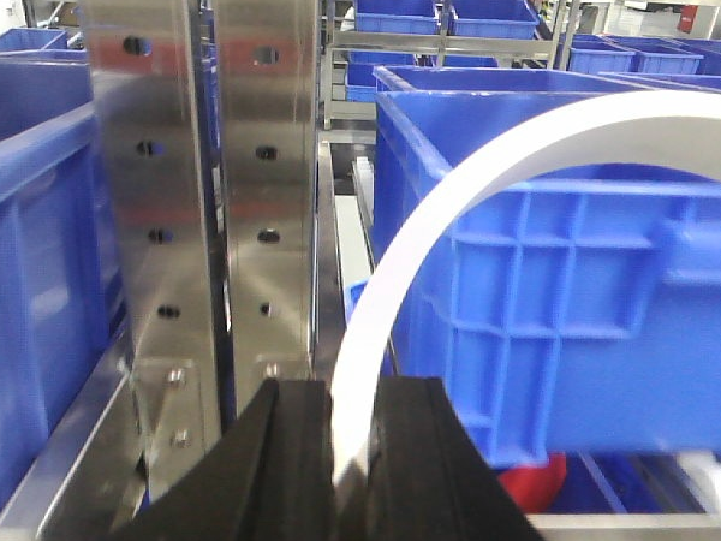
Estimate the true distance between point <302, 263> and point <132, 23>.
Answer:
Approximately 5.9 in.
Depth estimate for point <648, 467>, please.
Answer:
Approximately 15.5 in.
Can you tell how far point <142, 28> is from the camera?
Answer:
Approximately 10.4 in.
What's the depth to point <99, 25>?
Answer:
Approximately 10.3 in.
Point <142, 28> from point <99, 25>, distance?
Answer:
Approximately 0.7 in.
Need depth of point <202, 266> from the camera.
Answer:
Approximately 13.0 in.
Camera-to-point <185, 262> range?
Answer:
Approximately 12.9 in.
